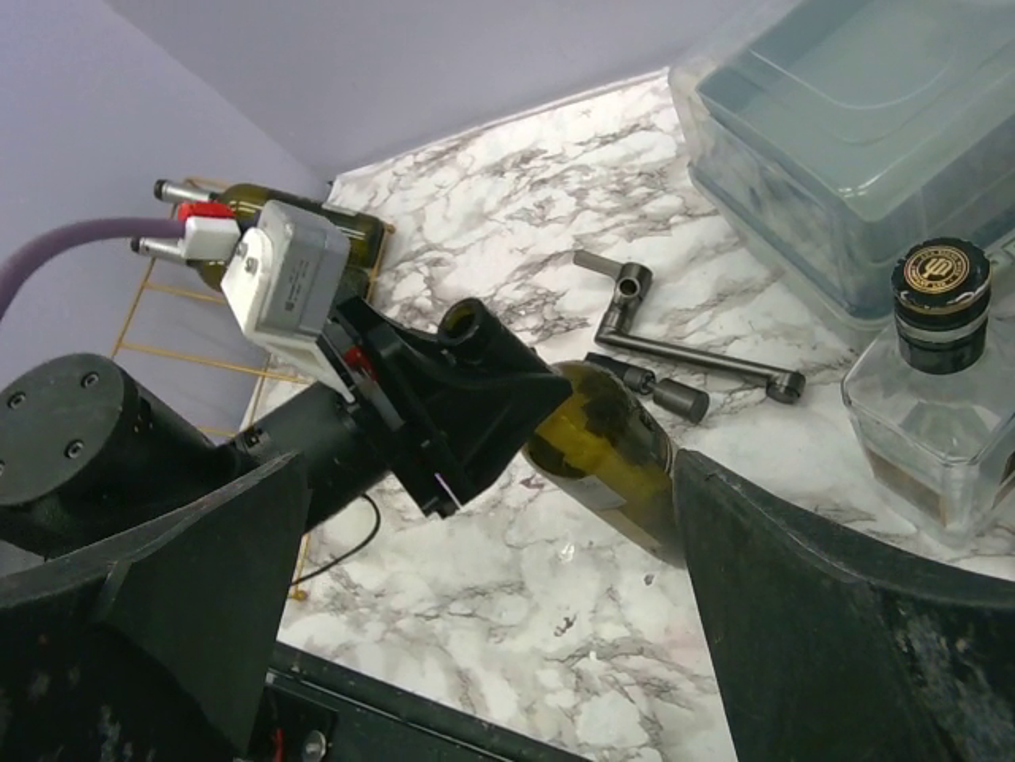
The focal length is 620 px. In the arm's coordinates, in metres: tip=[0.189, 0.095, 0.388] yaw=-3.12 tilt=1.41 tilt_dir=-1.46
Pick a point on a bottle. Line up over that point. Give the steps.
Bottle: pixel (600, 448)
Going straight down, the gripper lands at: (794, 641)
Gap right in the image ≈ -0.046 m
Gap up in the image ≈ 0.082 m
Image right, in the arm's axes = (cos(yaw), sin(yaw)) = (cos(-3.12), sin(-3.12)) = (-1.000, -0.022)
Image up, in the arm's axes = (-sin(yaw), cos(yaw)) = (0.022, -1.000)
Move = gap right × image right + gap up × image up = -0.046 × (-1.000, -0.022) + 0.082 × (0.022, -1.000) = (0.048, -0.081) m
Goal = tip + move = (0.189, 0.095) + (0.048, -0.081) = (0.237, 0.014) m
Length of the move = √(0.048² + (-0.081)²) = 0.094 m
Lined up before the move (within 0.02 m)? 0.094 ≥ 0.02, so no
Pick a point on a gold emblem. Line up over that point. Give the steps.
Gold emblem: pixel (936, 269)
Going straight down, the gripper lands at: (794, 641)
Gap right in the image ≈ 0.116 m
Gap up in the image ≈ 0.078 m
Image right, in the arm's axes = (cos(yaw), sin(yaw)) = (cos(-3.12), sin(-3.12)) = (-1.000, -0.022)
Image up, in the arm's axes = (-sin(yaw), cos(yaw)) = (0.022, -1.000)
Move = gap right × image right + gap up × image up = 0.116 × (-1.000, -0.022) + 0.078 × (0.022, -1.000) = (-0.114, -0.081) m
Goal = tip + move = (0.189, 0.095) + (-0.114, -0.081) = (0.075, 0.014) m
Length of the move = √((-0.114)² + (-0.081)²) = 0.140 m
Lined up before the move (within 0.02 m)? 0.140 ≥ 0.02, so no
